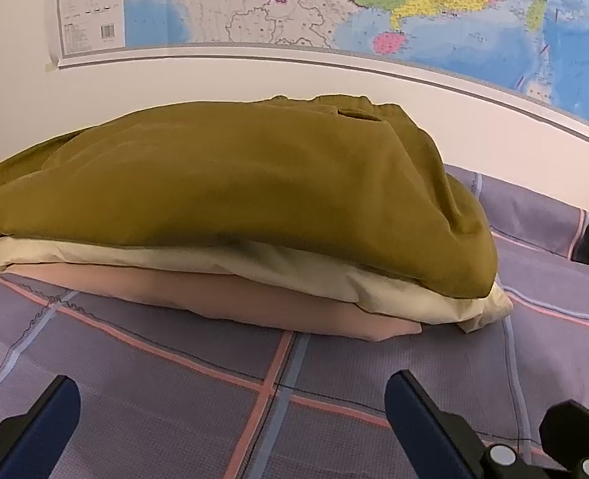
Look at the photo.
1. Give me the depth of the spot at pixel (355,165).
~9.1 in
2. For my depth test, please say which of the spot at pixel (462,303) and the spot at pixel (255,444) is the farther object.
the spot at pixel (462,303)
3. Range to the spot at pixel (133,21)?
~17.2 in
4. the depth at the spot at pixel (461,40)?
~14.0 in
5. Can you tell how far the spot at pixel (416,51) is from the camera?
~14.9 in
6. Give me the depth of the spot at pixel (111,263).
~9.2 in
